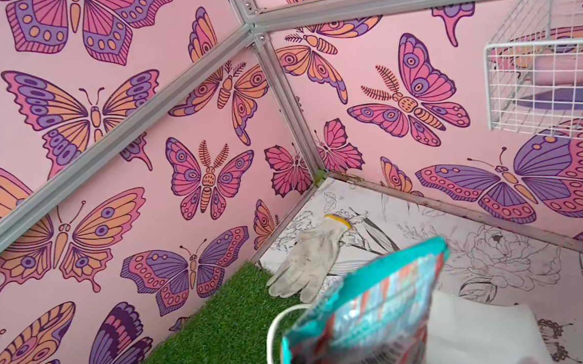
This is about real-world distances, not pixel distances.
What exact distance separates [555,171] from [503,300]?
19.6 cm

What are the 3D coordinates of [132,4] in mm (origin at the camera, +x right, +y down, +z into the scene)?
(-269, -278, 581)

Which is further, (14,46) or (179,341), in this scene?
(179,341)

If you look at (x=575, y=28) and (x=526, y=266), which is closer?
(x=575, y=28)

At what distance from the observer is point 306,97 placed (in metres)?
0.796

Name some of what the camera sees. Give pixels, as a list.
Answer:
- teal packet (372, 333)

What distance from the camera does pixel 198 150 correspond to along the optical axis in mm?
711

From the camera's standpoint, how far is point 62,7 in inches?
20.44

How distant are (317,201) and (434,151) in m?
0.304

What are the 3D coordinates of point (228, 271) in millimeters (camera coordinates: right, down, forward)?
(-155, 204, 824)

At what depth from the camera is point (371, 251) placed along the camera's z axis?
0.680 metres

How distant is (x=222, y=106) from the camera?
2.387ft

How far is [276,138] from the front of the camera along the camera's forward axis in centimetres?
84.4

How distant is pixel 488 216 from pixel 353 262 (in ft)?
0.858

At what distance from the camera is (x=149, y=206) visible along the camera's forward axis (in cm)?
66.3

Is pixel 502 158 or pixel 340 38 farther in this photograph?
pixel 340 38

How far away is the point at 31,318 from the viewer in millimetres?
564

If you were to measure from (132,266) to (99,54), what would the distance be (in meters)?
0.366
